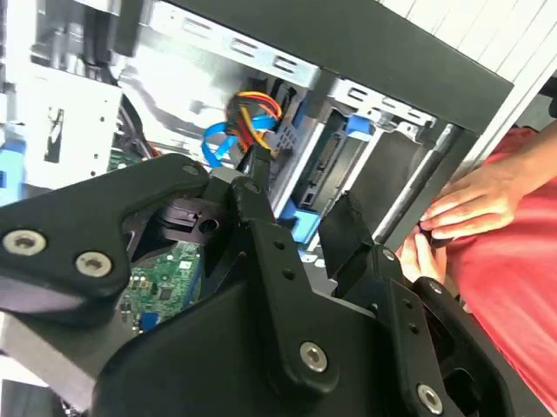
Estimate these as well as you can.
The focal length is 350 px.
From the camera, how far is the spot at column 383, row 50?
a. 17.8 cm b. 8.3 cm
a
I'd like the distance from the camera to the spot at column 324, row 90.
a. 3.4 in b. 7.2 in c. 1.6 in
b
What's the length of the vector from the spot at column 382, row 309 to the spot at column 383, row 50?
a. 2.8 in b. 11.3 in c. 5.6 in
c
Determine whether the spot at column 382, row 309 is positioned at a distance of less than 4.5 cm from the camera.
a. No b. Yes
a
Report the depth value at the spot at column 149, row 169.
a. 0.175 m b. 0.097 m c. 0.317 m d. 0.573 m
b
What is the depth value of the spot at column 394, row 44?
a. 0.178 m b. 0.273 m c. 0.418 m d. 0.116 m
a
